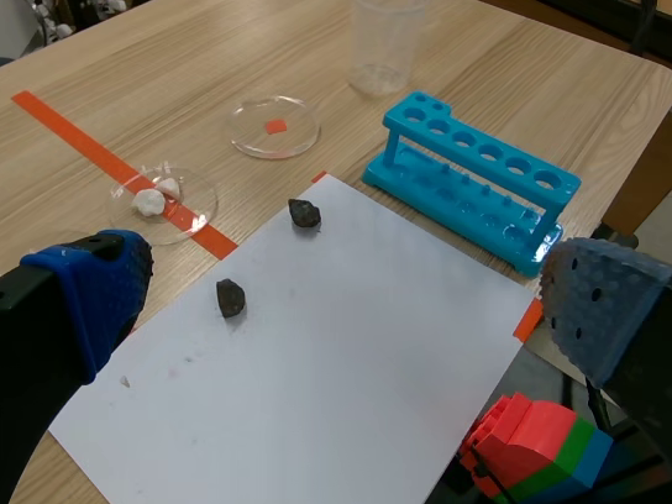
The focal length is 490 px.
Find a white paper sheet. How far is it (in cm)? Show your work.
Location: (313, 353)
Opposite edges: (166, 308), (437, 478)
Apparent span = sqrt((437 - 166)^2 + (478 - 308)^2) = 320 px
Physical span: about 21.1 cm
Distance from the camera = focal length * physical span / apparent span = 490 * 21.1 / 320 = 32.3 cm
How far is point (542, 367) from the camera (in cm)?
57.3
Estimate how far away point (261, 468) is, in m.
0.286
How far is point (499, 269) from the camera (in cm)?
38.1
